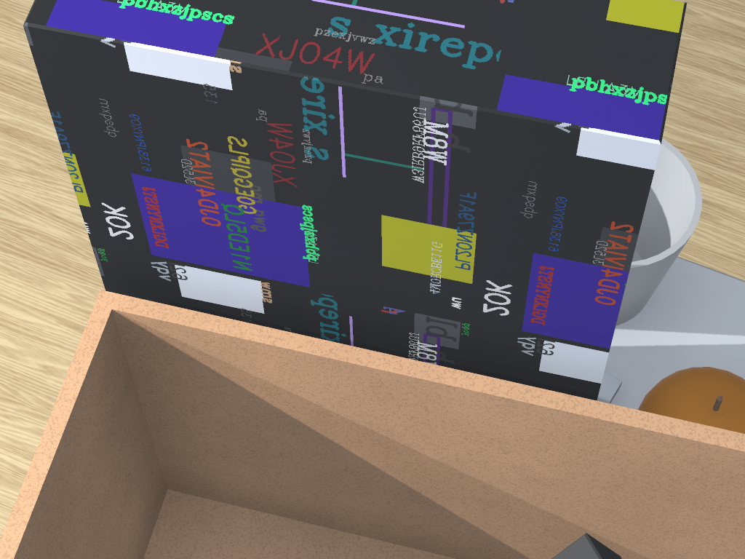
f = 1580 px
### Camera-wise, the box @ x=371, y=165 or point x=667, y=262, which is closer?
The box @ x=371, y=165.

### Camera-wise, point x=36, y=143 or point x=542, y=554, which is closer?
Point x=542, y=554.

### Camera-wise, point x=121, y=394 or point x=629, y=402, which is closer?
Point x=121, y=394.

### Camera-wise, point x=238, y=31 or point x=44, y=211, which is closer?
Point x=238, y=31.

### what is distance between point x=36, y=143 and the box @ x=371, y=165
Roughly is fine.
54 inches.

